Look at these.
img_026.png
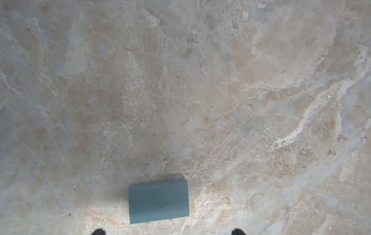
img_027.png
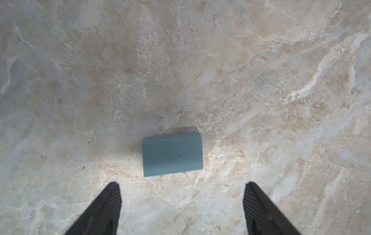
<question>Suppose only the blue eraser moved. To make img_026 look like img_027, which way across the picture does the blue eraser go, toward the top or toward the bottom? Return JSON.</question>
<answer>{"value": "toward the top"}</answer>
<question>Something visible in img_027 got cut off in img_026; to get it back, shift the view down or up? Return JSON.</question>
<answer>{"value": "down"}</answer>
